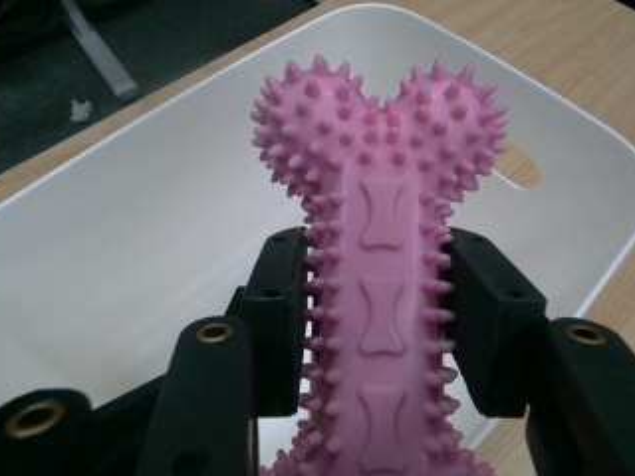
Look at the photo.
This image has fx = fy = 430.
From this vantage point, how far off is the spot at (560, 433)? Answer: 6 centimetres
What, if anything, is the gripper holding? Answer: A pink, spiky, bone-shaped toy
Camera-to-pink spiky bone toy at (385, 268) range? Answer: 8 centimetres
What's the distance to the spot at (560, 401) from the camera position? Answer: 6 centimetres
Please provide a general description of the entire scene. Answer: A black gripper holds a pink, bone-shaped toy covered in rounded spikes above a white tray. The tray rests on a light wooden surface, and a dark floor with a small pale scrap on it is visible in the background.
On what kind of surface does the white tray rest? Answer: The white tray rests on a light wooden tabletop.
